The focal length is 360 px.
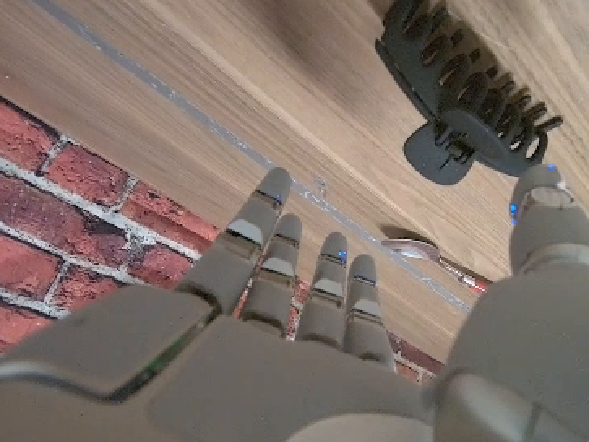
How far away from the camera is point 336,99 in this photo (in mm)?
253

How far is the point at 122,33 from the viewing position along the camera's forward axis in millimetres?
304

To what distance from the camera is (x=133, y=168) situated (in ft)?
1.740

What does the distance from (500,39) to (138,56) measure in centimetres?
26.6

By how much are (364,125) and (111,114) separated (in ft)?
0.961

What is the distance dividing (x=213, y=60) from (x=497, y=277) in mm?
318

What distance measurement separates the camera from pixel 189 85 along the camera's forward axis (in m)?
0.320

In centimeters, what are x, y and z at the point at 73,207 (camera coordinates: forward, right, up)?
(56.4, -30.2, 1.3)

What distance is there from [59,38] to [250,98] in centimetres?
17.5

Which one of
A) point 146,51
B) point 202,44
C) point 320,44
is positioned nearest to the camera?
point 320,44

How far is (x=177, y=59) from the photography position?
29.9 cm

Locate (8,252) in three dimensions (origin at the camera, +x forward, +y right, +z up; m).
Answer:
(0.527, -0.362, -0.042)

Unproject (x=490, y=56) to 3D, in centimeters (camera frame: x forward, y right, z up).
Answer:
(17.7, 10.0, 7.6)

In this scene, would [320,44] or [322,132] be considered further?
[322,132]

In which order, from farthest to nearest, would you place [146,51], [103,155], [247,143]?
[103,155], [247,143], [146,51]

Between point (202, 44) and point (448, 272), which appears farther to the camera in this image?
point (448, 272)

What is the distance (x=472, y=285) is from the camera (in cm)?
36.2

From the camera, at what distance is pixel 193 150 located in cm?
41.2

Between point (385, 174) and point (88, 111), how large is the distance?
337mm

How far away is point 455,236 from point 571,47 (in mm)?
189

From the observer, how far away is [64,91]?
432mm

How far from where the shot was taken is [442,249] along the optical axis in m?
0.350

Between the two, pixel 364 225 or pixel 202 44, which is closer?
pixel 202 44
